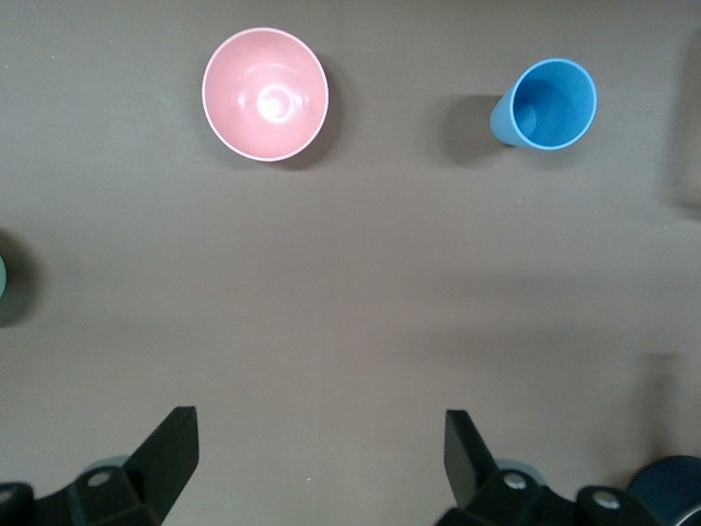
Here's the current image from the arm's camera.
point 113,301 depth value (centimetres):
55.2
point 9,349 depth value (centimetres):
56.6
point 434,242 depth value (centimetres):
53.1
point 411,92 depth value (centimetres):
49.8
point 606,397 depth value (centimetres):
56.8
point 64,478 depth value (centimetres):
60.3
